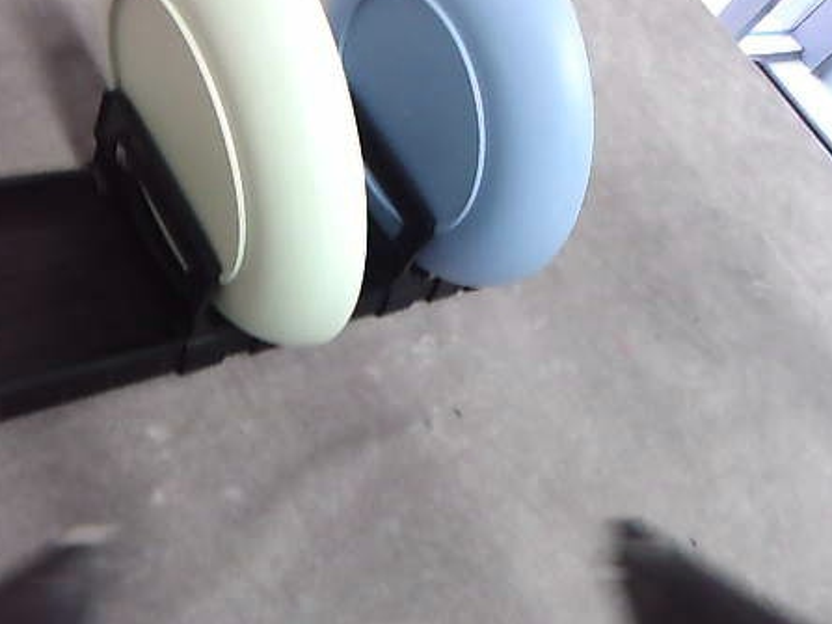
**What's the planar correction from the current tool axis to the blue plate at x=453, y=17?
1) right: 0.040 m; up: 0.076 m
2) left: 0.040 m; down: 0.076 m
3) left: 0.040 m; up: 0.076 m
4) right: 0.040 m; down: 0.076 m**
1

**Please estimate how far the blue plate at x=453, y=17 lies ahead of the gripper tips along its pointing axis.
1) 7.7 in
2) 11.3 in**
2

